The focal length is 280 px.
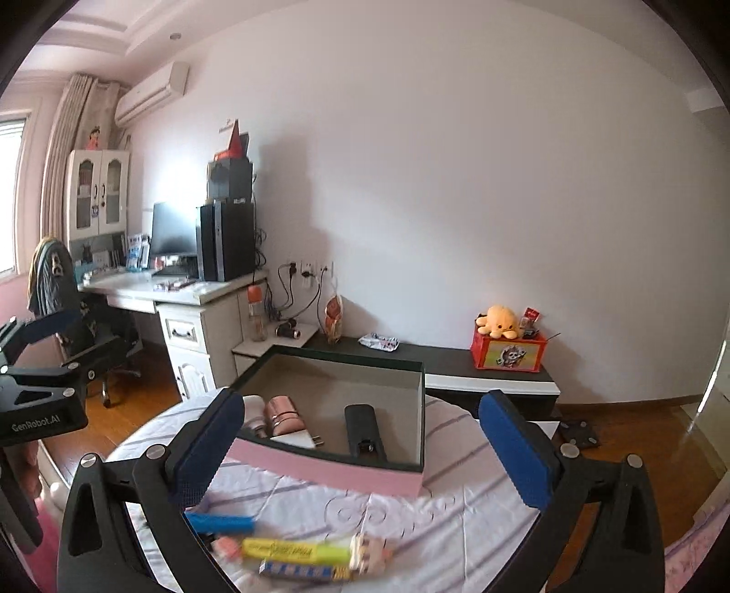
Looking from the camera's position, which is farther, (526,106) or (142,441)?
(526,106)

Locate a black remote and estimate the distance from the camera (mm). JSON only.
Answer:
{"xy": [366, 431], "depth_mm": 355}

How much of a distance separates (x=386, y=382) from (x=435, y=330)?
0.931 metres

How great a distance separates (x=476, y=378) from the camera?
1.067 meters

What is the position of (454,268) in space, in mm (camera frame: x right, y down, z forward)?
(440, -204, 1250)

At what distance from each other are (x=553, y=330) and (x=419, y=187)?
99.2cm

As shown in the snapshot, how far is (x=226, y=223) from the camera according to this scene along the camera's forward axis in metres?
1.105

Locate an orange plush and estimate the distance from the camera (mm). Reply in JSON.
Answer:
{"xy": [499, 321], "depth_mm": 1080}

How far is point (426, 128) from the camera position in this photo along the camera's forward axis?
1.090 m

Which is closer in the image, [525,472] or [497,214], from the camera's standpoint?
[525,472]

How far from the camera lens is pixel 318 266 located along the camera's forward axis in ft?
4.547

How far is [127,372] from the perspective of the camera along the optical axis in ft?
4.668

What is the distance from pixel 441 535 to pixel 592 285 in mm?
1491

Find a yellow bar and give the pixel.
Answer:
(292,553)

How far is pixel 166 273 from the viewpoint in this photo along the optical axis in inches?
53.27

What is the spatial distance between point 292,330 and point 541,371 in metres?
1.193

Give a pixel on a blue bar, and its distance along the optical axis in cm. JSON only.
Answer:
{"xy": [218, 522], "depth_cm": 19.2}

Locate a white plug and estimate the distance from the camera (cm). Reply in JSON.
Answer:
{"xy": [299, 438], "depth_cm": 32.4}

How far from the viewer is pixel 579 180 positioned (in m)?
0.975

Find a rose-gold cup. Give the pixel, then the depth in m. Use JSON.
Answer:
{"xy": [283, 416], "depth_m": 0.334}

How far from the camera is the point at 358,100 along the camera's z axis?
1.107 meters

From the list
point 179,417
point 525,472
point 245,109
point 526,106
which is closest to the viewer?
point 525,472

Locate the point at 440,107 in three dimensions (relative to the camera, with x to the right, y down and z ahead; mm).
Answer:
(389, -979, 1041)
